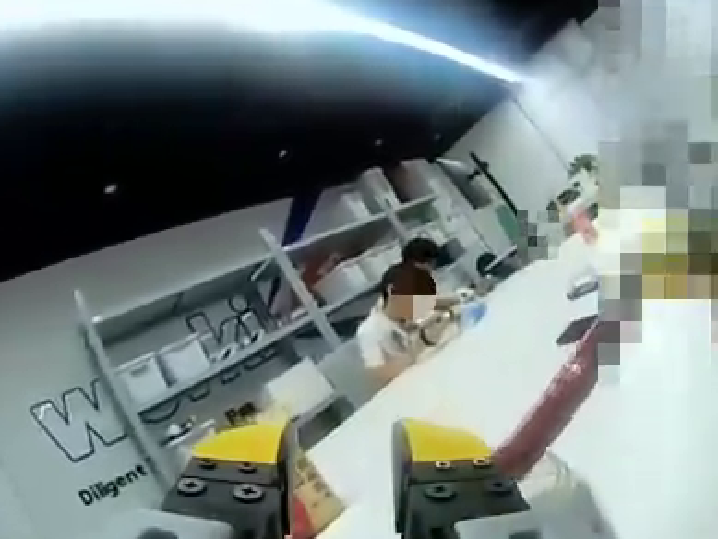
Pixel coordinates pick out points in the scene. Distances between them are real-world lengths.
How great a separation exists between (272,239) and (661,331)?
2693 mm

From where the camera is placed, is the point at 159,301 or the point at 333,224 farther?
the point at 333,224

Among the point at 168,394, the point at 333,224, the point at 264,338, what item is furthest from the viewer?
the point at 333,224

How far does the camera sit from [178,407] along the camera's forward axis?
2459 mm

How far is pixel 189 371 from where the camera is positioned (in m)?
2.158

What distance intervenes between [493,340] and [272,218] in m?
3.171

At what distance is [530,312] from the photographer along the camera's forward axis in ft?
3.625

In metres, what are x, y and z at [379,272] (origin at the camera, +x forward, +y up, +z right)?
(3.501, -0.025, 0.180)

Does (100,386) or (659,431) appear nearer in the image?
(659,431)

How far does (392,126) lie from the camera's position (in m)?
4.056

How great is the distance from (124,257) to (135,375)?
122.8 cm

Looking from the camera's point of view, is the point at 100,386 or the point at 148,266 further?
the point at 148,266

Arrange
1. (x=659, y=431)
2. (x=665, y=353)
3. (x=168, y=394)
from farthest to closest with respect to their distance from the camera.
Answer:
1. (x=168, y=394)
2. (x=665, y=353)
3. (x=659, y=431)

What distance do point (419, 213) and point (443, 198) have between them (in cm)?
55.1

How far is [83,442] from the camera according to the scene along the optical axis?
75.50 inches

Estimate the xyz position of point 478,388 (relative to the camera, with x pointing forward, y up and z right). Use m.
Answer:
(0.820, -0.269, 0.268)

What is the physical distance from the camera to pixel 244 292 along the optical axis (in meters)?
3.274

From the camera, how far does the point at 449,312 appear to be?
164.3cm

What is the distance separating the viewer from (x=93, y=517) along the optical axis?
168.9 cm

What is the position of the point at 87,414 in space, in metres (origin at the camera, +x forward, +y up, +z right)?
(2.030, -1.008, -1.814)

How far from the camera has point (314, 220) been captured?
13.787 ft

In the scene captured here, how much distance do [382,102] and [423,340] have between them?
104.13 inches

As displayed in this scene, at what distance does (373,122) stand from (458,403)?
341.7cm
